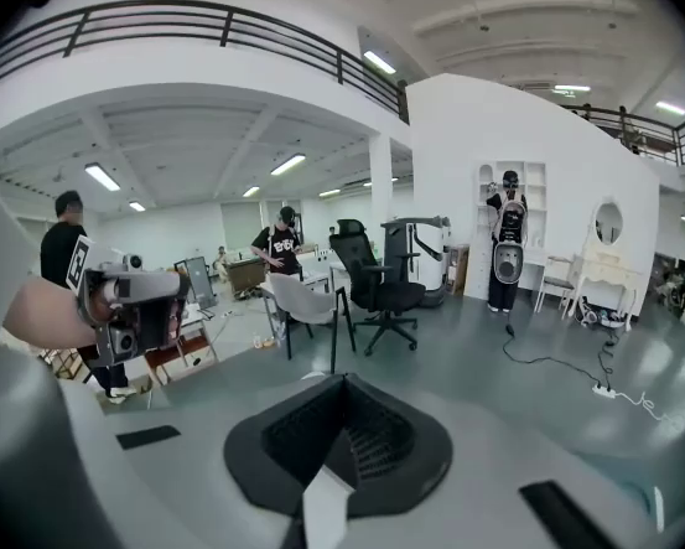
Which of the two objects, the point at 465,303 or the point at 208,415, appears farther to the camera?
the point at 465,303

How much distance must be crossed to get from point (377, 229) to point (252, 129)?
2.29 meters

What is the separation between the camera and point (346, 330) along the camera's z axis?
5.965 feet

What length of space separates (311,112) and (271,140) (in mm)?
1323

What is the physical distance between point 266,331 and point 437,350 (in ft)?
6.74

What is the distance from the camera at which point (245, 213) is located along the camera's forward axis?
5.21 m

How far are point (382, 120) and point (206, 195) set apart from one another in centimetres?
498.6

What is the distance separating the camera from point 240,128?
81.87 inches

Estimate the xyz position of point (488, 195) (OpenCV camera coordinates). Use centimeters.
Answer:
(193.9, -107.7, 202.2)

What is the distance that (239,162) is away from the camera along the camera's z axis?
9.498ft

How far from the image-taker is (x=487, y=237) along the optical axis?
7.170 ft

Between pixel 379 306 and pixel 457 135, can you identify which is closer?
pixel 379 306

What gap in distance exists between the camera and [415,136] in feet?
9.01

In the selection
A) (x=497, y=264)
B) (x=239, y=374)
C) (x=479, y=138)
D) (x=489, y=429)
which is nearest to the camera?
(x=489, y=429)

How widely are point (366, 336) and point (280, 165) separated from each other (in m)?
3.36

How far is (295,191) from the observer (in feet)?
16.87

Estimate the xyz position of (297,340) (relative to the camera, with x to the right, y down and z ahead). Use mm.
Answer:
(-430, 629, 1712)

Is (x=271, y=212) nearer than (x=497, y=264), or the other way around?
(x=497, y=264)

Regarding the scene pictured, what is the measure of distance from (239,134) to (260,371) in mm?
3125

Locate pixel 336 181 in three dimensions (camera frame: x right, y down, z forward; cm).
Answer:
(-17.7, -260.1, 495.3)

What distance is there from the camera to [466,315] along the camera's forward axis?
72.23 inches

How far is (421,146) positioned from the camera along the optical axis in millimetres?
2713

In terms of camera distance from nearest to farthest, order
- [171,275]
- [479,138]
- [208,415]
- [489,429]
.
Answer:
1. [171,275]
2. [489,429]
3. [208,415]
4. [479,138]
